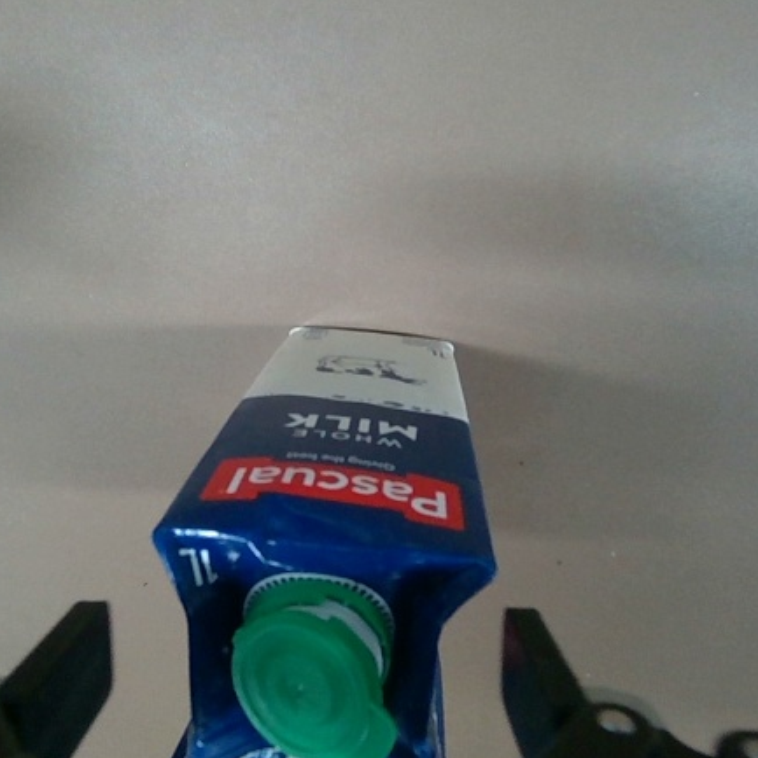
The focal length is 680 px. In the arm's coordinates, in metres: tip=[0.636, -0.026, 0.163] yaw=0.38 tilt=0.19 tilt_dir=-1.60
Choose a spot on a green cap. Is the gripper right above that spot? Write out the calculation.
Green cap: at (312, 645)
Going straight down, the gripper lands at: (307, 645)
Offset right in the picture ≈ 0.007 m
Offset up in the picture ≈ 0.029 m
Picture right, in the arm's axes = (cos(yaw), sin(yaw)) = (cos(0.38), sin(0.38)) = (0.929, 0.371)
Picture up, in the arm's axes = (-sin(yaw), cos(yaw)) = (-0.371, 0.929)
Move = offset right · picture right + offset up · picture up = 0.007 · (0.929, 0.371) + 0.029 · (-0.371, 0.929) = (-0.004, 0.030) m
Target = tip + move = (0.636, -0.026) + (-0.004, 0.030) = (0.632, 0.004) m
Distance to move = √((-0.004)² + 0.030²) = 0.030 m
Lined up (within 0.02 m)? 0.030 ≥ 0.02, so no
